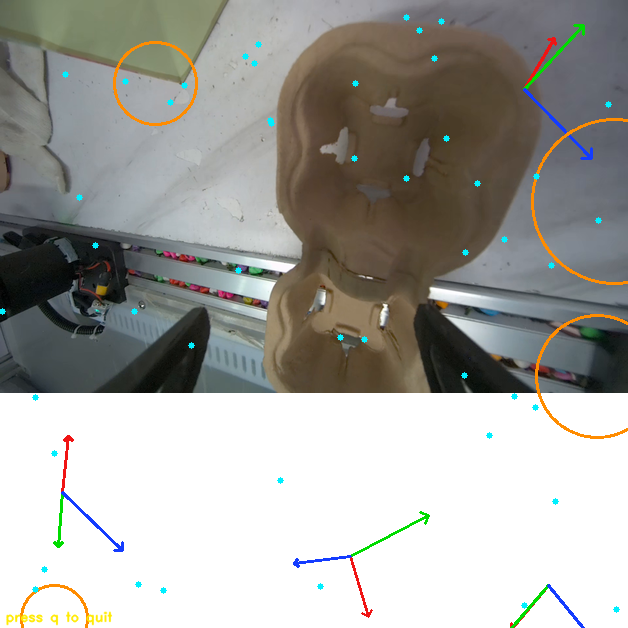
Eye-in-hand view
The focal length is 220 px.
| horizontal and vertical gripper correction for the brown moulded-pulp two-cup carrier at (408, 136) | 57 mm right / 57 mm up |
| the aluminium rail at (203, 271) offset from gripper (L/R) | 105 mm left |
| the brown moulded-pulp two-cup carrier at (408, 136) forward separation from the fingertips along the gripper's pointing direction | 62 mm |
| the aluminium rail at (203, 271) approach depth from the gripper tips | 102 mm |
